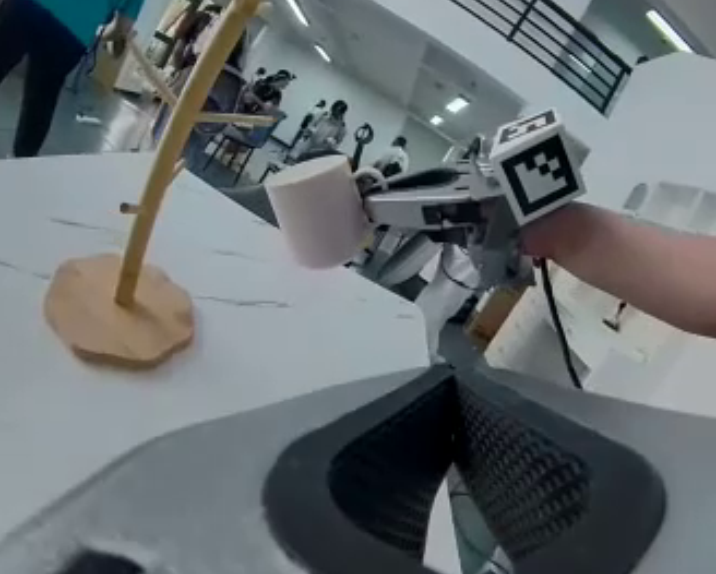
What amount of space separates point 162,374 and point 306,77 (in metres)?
5.373

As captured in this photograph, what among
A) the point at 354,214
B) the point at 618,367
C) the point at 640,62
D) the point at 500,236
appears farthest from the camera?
the point at 640,62

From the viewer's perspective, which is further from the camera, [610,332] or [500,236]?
[610,332]

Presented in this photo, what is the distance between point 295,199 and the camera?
28.1 centimetres

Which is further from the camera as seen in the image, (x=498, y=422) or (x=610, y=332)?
(x=610, y=332)

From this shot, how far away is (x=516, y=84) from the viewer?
2731 millimetres

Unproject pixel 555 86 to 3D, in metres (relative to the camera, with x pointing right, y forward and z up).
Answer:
(2.067, 2.670, 2.138)

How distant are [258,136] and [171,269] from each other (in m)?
2.938

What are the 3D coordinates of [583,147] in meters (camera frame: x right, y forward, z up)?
(2.489, 2.868, 1.501)

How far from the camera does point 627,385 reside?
1.509 m

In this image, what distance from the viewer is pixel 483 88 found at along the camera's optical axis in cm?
308.4

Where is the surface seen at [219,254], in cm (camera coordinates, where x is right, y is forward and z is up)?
(-21.6, 52.3, 4.5)

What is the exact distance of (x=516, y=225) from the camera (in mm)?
238

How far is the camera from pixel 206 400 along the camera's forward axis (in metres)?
0.315

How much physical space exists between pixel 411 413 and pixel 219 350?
329 mm

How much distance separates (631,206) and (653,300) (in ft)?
8.178

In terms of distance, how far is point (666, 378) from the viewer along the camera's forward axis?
1413mm

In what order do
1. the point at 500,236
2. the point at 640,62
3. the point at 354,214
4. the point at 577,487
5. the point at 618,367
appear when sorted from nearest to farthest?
the point at 577,487 < the point at 500,236 < the point at 354,214 < the point at 618,367 < the point at 640,62

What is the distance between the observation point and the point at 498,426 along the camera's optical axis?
81 millimetres

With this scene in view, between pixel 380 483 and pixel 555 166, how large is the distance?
23.1 centimetres

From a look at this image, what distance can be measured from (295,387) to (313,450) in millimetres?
325

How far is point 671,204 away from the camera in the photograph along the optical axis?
1.525 m

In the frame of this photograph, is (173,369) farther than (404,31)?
No
